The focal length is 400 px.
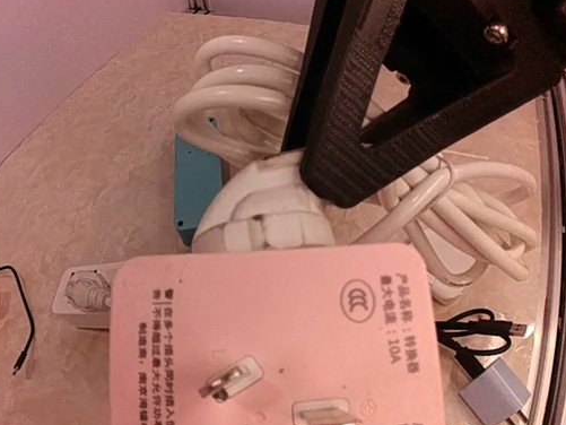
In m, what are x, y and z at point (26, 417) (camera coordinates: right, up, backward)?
(-0.235, -0.186, -0.279)

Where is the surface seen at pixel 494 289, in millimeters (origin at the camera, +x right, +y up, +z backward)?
(200, -72, -338)

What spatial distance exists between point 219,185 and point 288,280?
0.329 meters

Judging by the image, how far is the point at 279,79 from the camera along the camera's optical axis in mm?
117

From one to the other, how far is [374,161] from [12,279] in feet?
1.421

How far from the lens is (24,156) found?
49.6 cm

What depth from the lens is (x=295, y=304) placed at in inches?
2.66

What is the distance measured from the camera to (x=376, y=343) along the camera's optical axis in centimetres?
6.5

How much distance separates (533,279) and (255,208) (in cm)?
36.6

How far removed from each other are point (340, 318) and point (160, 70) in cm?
61.6

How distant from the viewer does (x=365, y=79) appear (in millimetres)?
87

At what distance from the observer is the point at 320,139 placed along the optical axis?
9.0cm

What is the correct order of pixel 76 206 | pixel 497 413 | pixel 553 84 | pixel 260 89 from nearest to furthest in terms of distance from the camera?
1. pixel 553 84
2. pixel 260 89
3. pixel 497 413
4. pixel 76 206

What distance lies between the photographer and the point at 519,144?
1.501 feet

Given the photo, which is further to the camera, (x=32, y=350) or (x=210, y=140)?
(x=32, y=350)

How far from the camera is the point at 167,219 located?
0.408 m

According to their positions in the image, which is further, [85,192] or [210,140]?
[85,192]

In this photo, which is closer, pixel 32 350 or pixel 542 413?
pixel 542 413

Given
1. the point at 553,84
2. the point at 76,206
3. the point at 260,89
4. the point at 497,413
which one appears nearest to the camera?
the point at 553,84

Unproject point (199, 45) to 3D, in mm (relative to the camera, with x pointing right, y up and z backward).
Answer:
(-142, 287, -637)

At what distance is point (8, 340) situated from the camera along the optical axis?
0.326 m

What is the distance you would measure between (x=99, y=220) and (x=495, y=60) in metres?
0.417
